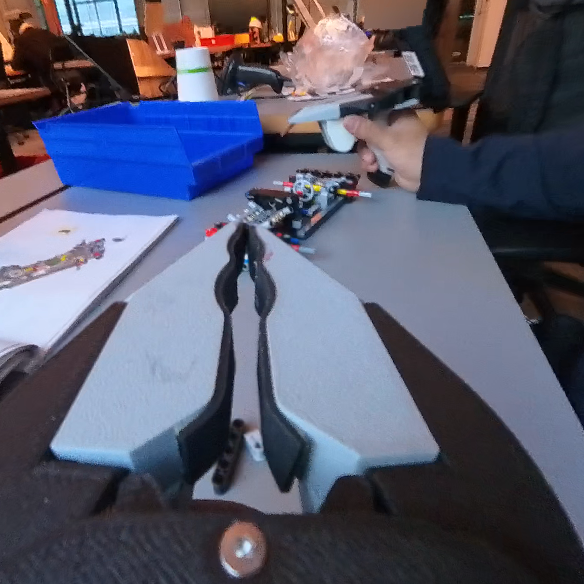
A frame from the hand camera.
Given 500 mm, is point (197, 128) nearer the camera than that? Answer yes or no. No.
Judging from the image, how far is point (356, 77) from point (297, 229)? Approximately 637 mm.
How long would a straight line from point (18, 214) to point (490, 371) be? Approximately 598 mm.
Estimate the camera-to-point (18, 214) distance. Approximately 533 mm.
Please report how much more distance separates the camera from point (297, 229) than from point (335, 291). Approximately 334 mm.
